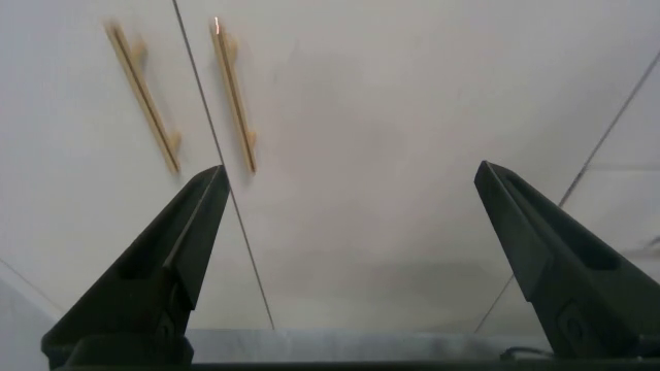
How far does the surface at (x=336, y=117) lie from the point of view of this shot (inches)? ~12.6 inches
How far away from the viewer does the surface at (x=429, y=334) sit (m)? ~0.803 metres
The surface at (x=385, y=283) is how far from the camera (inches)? ~22.0 inches
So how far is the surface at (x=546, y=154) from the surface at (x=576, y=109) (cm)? ~5.4 centimetres
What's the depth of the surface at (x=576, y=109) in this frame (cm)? ~31.4 centimetres
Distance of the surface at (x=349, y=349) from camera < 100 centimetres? yes
